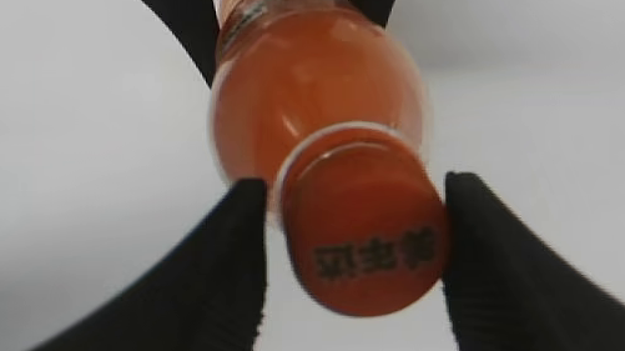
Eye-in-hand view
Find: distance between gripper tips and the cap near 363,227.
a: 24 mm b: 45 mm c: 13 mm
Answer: a
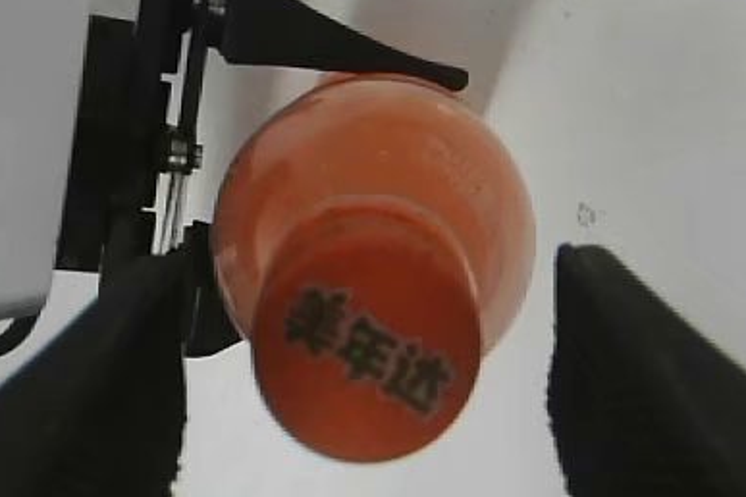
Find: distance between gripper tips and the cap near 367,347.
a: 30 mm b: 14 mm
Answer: b
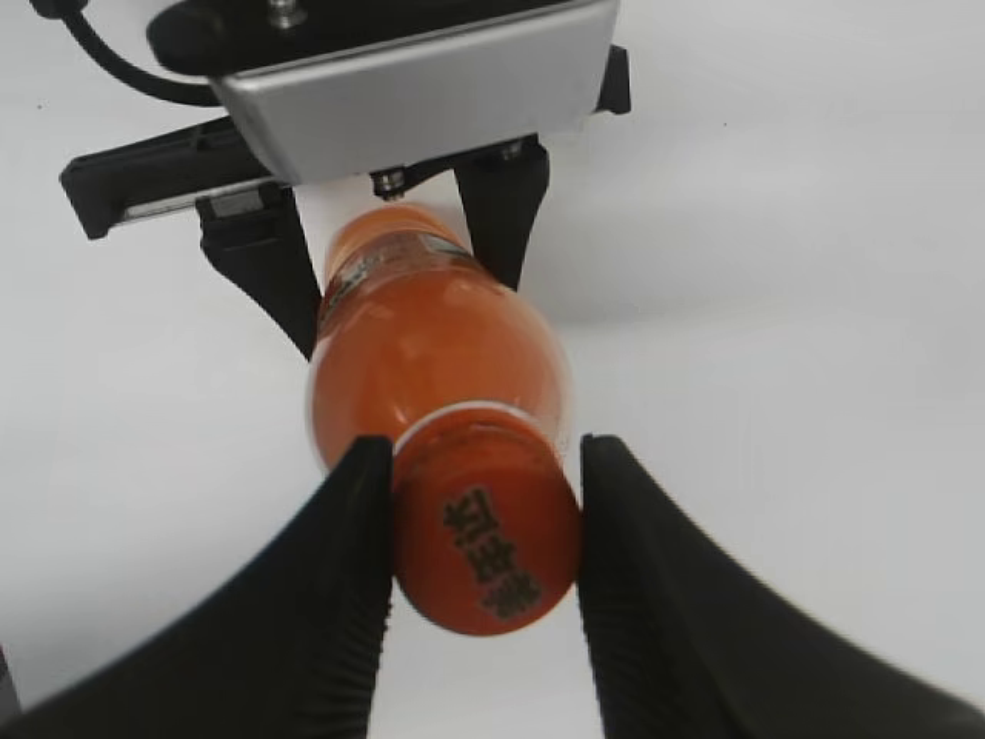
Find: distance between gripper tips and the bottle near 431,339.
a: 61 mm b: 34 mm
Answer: b
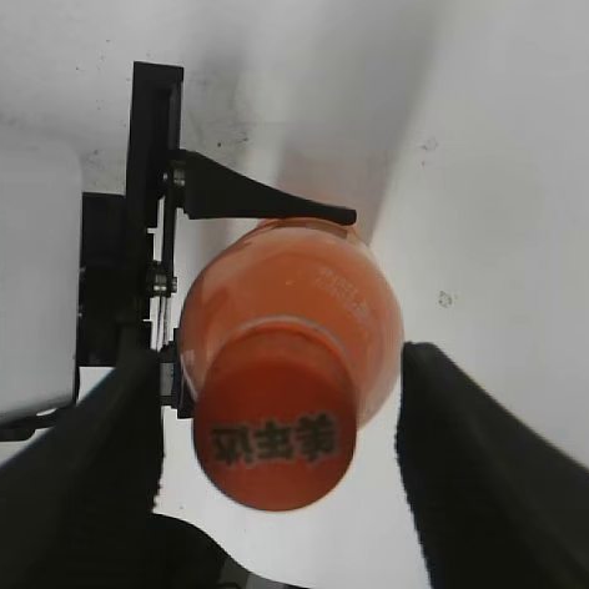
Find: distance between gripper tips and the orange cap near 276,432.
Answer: 23 mm
